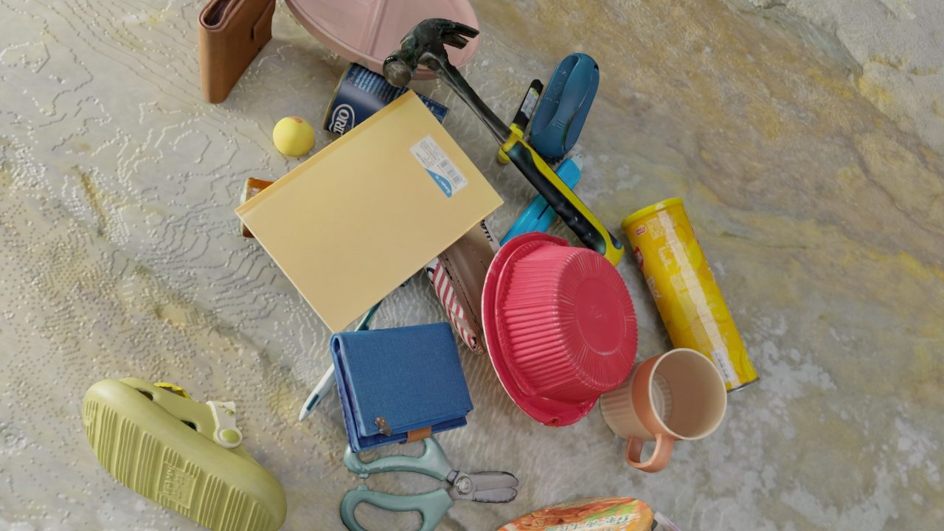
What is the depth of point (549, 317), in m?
0.614
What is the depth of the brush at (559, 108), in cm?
76.1
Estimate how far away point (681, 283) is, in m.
0.697
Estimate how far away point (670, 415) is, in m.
0.624
